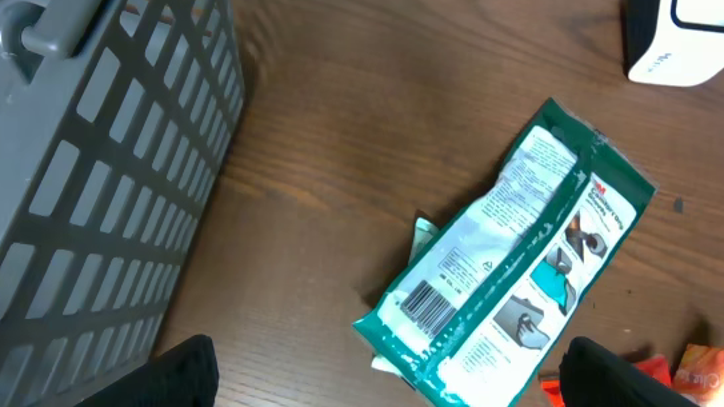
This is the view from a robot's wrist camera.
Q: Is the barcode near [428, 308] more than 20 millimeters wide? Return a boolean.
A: true
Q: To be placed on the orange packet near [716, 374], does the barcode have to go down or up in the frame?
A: down
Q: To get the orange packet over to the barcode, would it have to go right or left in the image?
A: left
